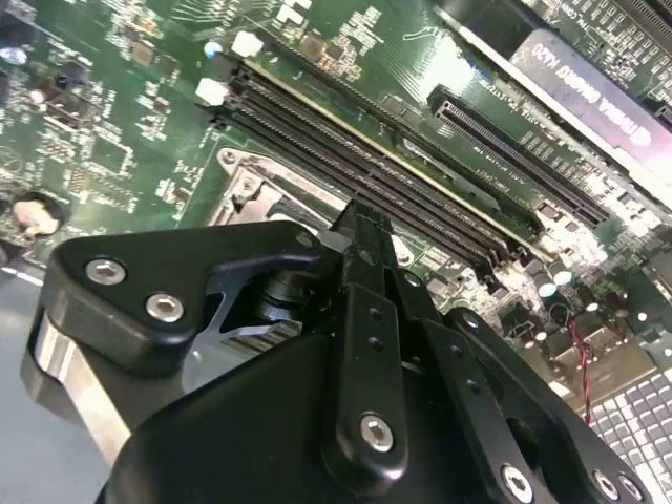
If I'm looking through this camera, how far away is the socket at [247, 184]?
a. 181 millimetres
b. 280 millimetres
a
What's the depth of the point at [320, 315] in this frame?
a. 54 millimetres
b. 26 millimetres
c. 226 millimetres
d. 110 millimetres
d
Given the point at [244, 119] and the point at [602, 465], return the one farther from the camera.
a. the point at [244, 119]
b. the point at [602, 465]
a
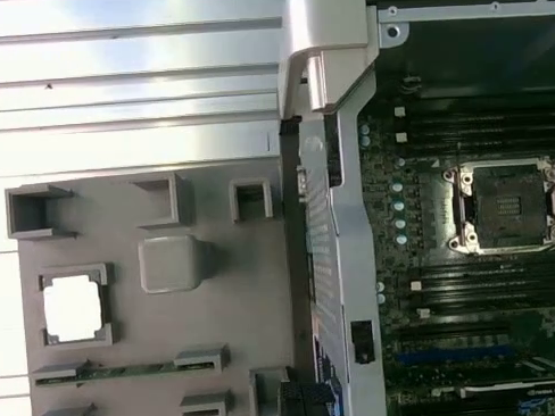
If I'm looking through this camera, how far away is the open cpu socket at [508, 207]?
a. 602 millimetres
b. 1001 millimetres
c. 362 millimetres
c
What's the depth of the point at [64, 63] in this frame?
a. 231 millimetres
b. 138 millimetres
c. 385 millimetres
c
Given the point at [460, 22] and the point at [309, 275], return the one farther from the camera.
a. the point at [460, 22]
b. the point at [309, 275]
b
